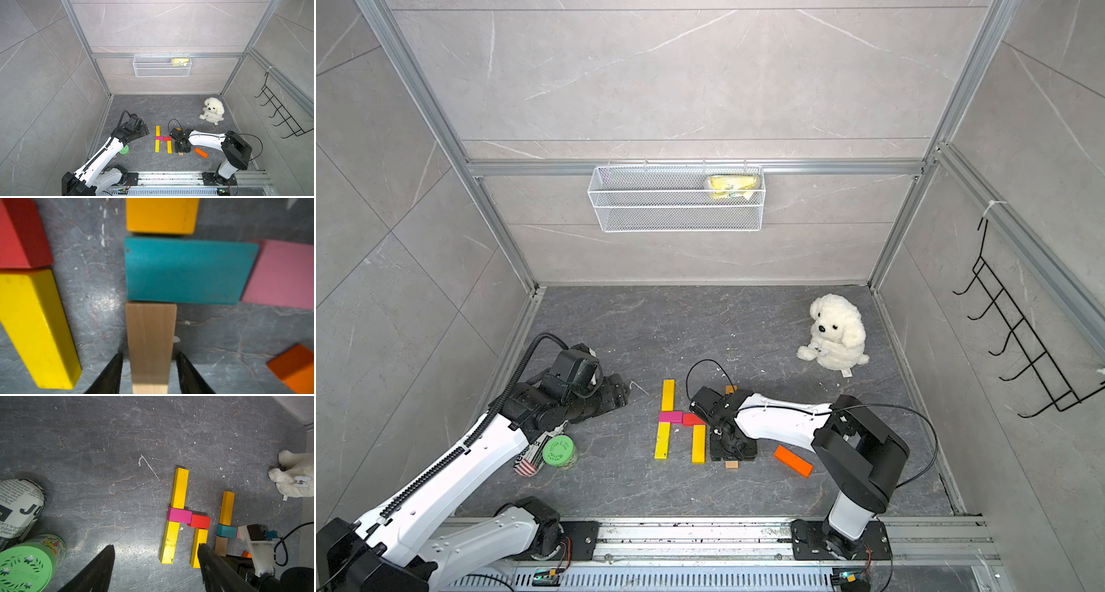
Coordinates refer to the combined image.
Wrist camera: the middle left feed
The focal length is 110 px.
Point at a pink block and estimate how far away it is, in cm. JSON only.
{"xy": [282, 274], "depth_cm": 5.4}
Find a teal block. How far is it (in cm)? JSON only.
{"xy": [187, 271], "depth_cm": 5.3}
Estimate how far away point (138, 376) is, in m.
0.086
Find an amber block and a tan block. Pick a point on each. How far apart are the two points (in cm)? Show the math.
Amber block: pixel (161, 215), depth ≈ 4.5 cm
Tan block: pixel (150, 341), depth ≈ 7.3 cm
Difference in the image plane ≈ 6.0 cm
Depth difference = 7.3 − 4.5 = 2.8 cm
Total distance = √(difference in the image plane² + depth difference²) = √(6.0² + 2.8²) = 6.6 cm
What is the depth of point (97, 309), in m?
0.079
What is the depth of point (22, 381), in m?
0.113
